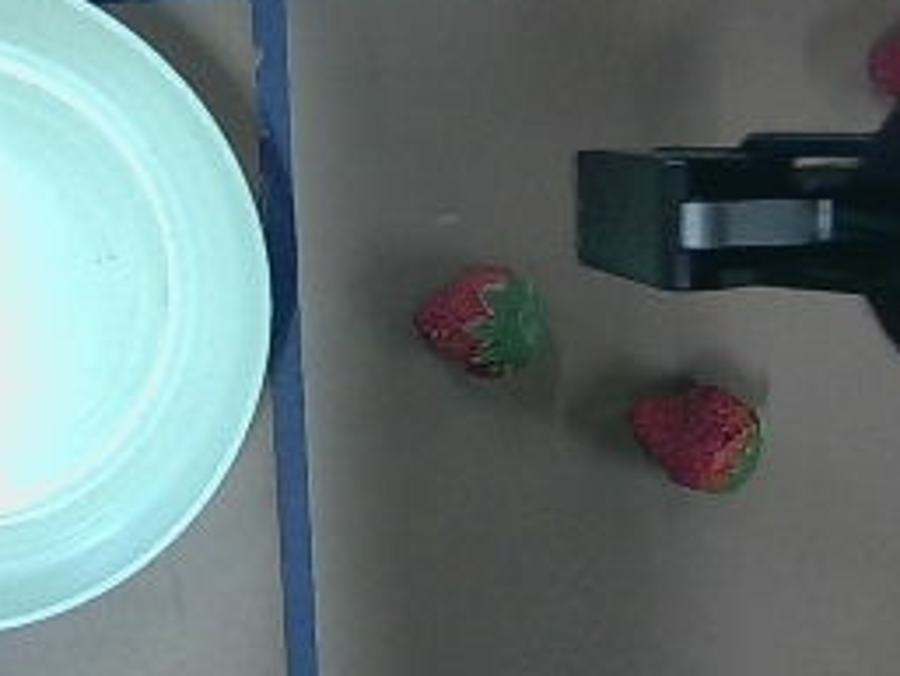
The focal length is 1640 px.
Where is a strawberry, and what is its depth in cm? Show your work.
Position in the image: (702, 436)
Edges: (639, 439), (761, 439)
Size in the image = 761 − 639 = 122 px
Real size ≈ 3.5 cm
Distance from the camera = focal length × real size / size in the image = 1640 × 3.5 / 122 = 47.0 cm
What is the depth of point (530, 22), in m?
0.48
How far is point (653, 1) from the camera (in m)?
0.48
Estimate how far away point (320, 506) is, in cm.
50.3
